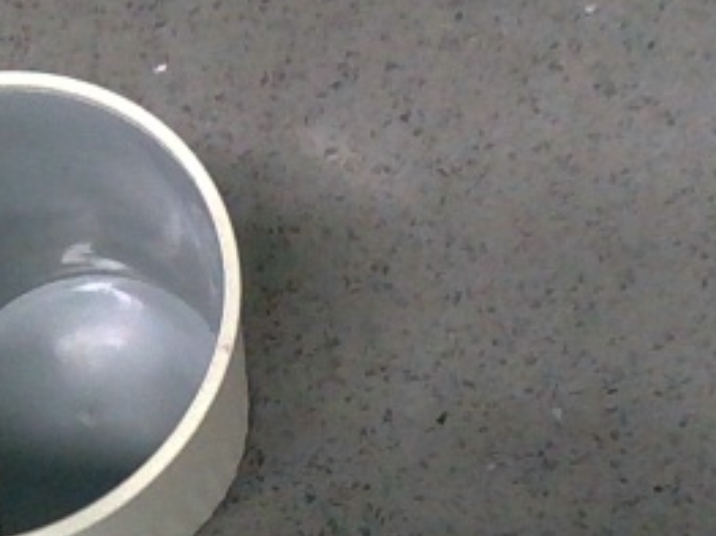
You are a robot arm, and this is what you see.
[request] What's the camera's distance to the spot at pixel (270,319), in centimetres? Number only.
[reply] 27
[request] Not the pixel distance, the real one: how far is the spot at pixel (698,219) from the spot at pixel (605,463), in centimetres? Number only.
[reply] 7
[request] how far the spot at pixel (698,436) from the spot at pixel (270,319)
Report lengths in centimetres. Number only.
[reply] 11
[request] how far away is the spot at pixel (153,463) from the spot at pixel (42,238)
Report lengths in centimetres. Number only.
[reply] 10
[request] For this image, determine the depth of the spot at pixel (698,436). Report lengths in centimetres. Number only.
[reply] 27
